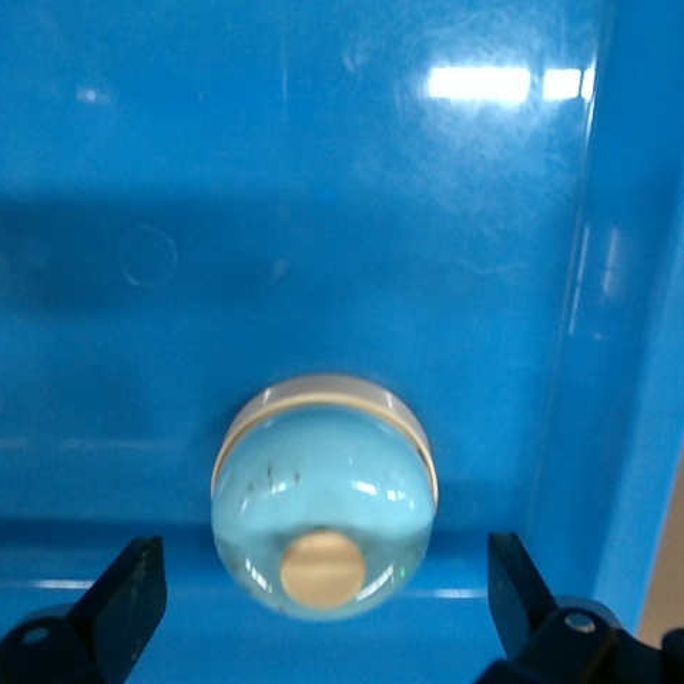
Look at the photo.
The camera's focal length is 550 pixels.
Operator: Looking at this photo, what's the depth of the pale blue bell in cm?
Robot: 12.7 centimetres.
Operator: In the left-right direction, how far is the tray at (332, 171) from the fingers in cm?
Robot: 0.3 centimetres right.
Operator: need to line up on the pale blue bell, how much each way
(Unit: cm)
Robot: 0.2 centimetres right, then 2.9 centimetres up.
